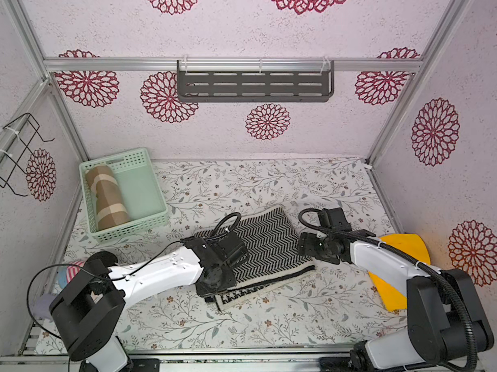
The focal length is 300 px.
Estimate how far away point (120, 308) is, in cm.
44.1
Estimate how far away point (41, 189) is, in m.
0.975
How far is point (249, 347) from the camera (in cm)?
80.6
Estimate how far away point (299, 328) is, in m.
0.833
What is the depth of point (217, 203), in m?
1.105
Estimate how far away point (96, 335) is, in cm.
44.5
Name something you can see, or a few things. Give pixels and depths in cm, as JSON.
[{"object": "brown beige plaid scarf", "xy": [111, 210], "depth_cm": 100.3}, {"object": "mint green plastic basket", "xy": [122, 195], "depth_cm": 116.0}]
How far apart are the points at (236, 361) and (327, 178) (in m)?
0.745
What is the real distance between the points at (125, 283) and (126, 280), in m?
0.005
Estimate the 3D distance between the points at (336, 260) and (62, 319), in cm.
69.1
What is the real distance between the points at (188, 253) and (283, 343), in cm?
42.8
